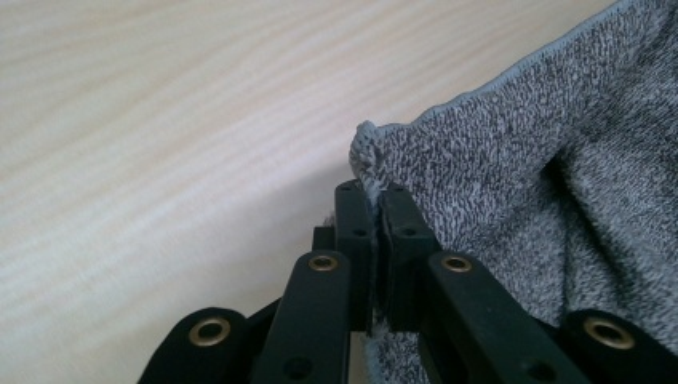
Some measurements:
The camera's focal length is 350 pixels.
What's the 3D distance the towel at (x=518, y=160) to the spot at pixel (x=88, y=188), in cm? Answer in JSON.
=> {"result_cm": 18.6}
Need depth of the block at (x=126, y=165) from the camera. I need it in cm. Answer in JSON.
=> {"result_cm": null}
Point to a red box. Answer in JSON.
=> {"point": null}
